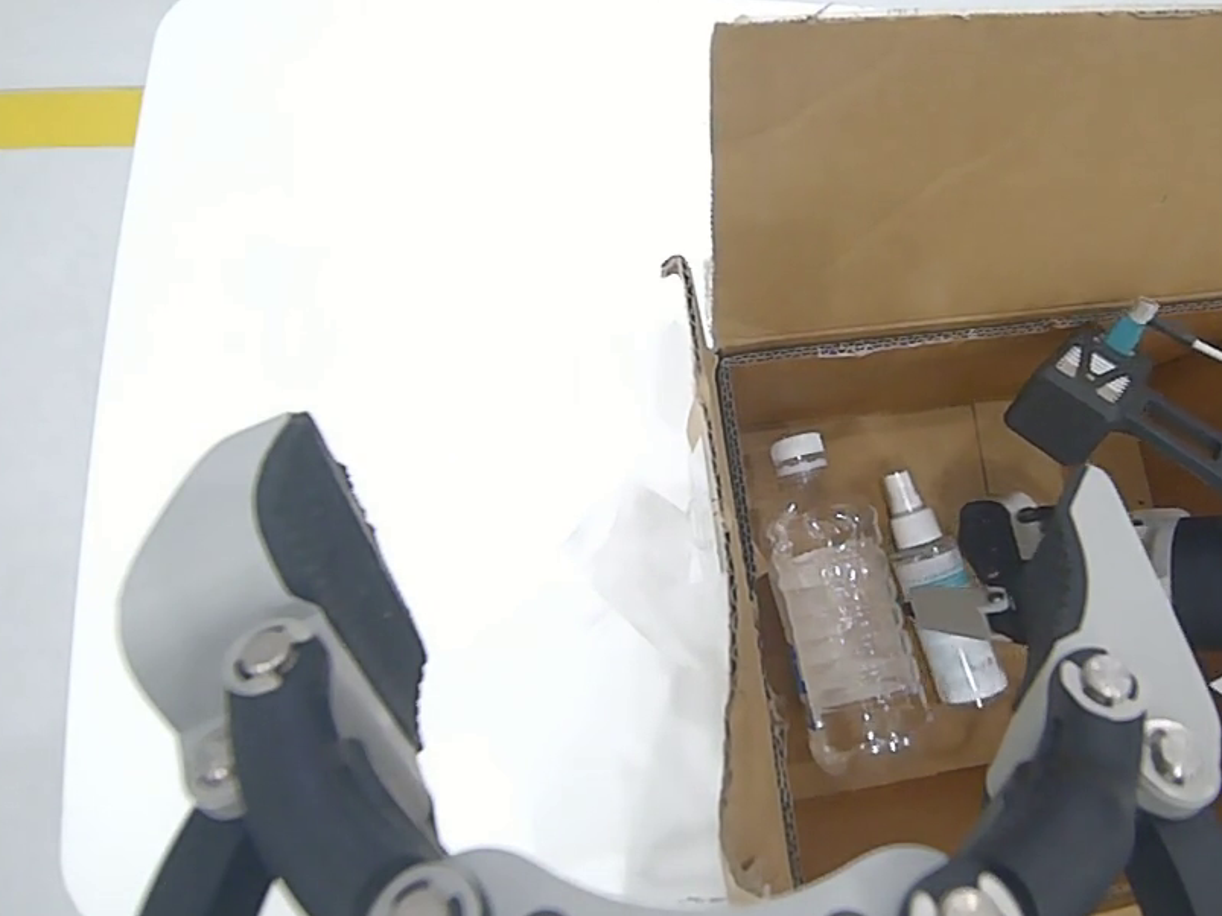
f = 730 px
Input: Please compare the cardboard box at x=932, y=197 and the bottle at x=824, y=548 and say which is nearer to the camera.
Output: the cardboard box
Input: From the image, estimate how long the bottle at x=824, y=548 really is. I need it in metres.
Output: 0.181 m
